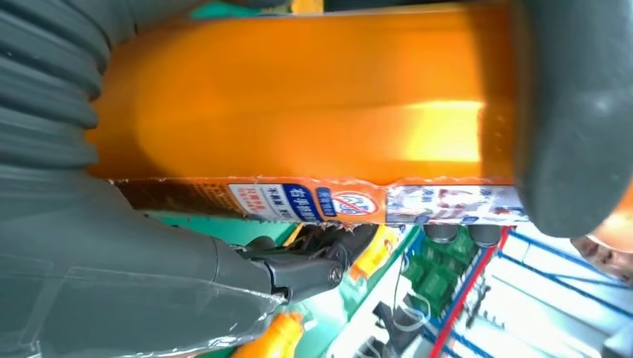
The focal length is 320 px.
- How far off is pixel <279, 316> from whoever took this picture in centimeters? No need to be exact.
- 46cm.
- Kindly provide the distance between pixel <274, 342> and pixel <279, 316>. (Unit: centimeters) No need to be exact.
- 4cm.
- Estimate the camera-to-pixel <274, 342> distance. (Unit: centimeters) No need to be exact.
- 44cm.
